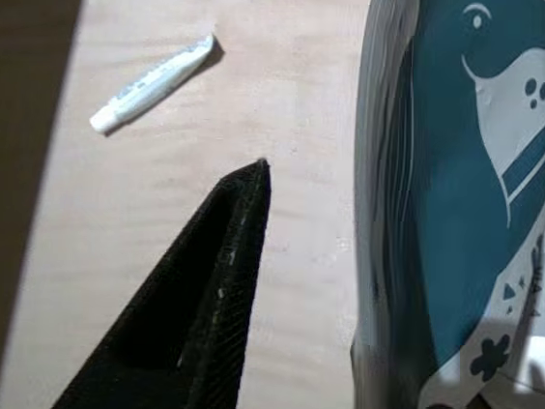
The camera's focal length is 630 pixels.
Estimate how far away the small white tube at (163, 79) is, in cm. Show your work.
Physical span ≈ 7.3 cm
Endpoints: (94, 129), (217, 41)
Span in pixels = sqrt((217 - 94)^2 + (129 - 41)^2) = 151 px
Distance = focal length * physical span / span in pixels = 630 * 7.3 / 151 = 30.5 cm
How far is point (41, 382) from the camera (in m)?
0.283
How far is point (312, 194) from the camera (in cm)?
28.6
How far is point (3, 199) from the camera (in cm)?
30.9
